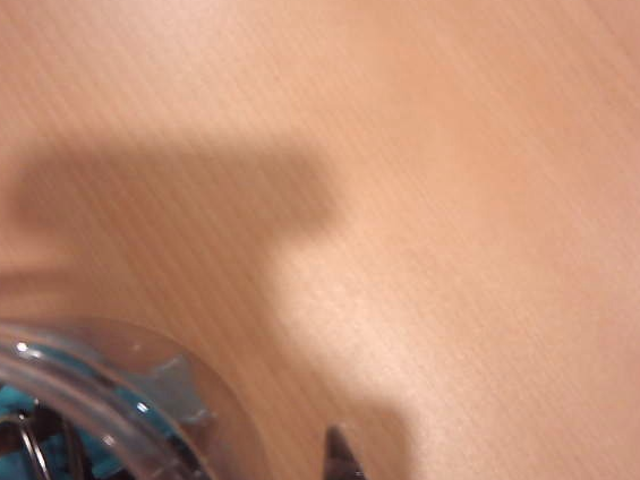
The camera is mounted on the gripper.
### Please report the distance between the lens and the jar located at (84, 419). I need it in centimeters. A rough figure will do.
11 cm

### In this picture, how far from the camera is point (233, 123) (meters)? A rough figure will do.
0.13 m

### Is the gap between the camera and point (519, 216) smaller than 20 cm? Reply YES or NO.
YES

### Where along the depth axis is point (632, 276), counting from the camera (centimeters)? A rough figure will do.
13 cm

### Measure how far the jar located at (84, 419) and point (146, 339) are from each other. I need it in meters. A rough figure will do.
0.02 m

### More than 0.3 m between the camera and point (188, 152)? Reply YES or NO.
NO

